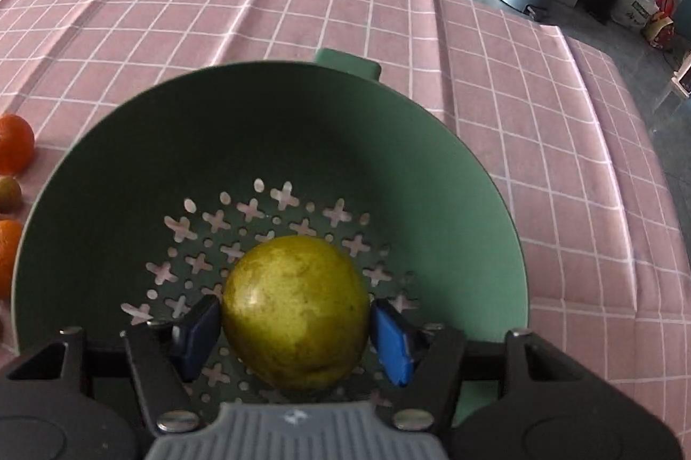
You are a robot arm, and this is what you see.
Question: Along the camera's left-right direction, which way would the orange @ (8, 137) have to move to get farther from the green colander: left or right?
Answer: left

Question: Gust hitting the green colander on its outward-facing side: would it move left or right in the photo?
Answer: right

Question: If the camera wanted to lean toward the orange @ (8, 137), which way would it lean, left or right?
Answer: left

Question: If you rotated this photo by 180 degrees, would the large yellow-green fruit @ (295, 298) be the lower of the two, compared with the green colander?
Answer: no

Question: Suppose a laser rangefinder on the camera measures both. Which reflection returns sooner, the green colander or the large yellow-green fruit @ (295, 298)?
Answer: the large yellow-green fruit

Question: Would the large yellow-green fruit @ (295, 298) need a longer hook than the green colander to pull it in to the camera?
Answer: no

